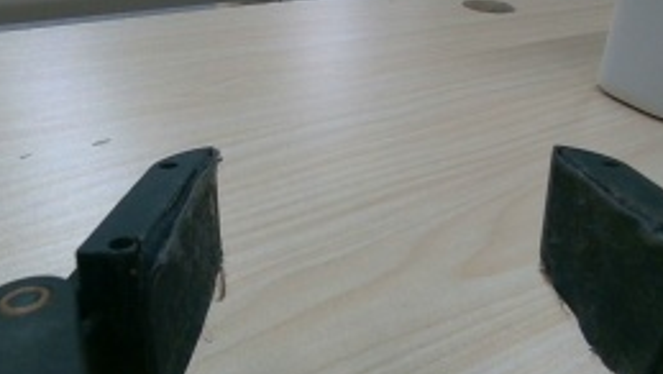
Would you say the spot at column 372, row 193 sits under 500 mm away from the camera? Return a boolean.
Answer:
true
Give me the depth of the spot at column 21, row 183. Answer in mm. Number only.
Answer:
233
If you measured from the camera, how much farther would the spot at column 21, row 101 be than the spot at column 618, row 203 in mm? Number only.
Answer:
218
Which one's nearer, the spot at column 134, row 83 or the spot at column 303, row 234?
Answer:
spot at column 303, row 234
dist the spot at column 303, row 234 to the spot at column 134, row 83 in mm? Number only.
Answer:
172
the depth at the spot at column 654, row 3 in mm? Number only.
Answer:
286
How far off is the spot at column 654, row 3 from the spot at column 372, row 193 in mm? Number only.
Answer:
191
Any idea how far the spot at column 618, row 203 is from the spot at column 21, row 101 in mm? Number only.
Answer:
305
